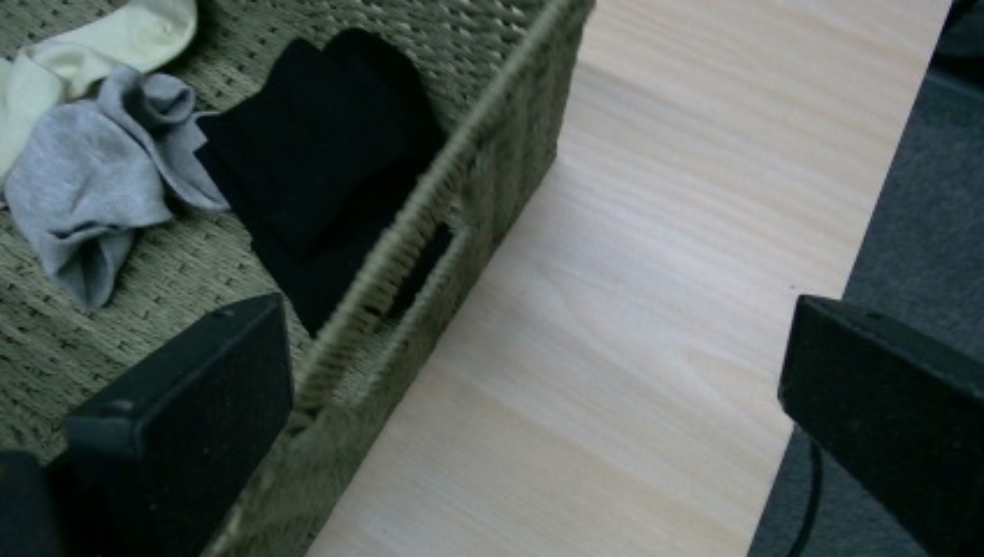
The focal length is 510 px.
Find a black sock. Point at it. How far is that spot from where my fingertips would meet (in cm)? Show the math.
Where the fingertips would meet: pixel (530, 317), depth ≈ 11.2 cm
Black sock: pixel (314, 163), depth ≈ 23.4 cm
Ahead = object depth - fingertip depth = 23.4 - 11.2 = 12.2 cm
Right of the fingertips ≈ -9.1 cm
Down from the fingertips ≈ -6.2 cm
Total distance = √(ahead² + right² + down²) = √(12.2² + (-9.1)² + (-6.2)²) = 16.4 cm
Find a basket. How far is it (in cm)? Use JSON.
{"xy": [488, 149], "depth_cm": 16.6}
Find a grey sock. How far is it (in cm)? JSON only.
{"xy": [93, 184], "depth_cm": 24.6}
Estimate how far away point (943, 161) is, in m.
0.936
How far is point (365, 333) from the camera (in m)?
0.146
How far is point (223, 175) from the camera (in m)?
0.245
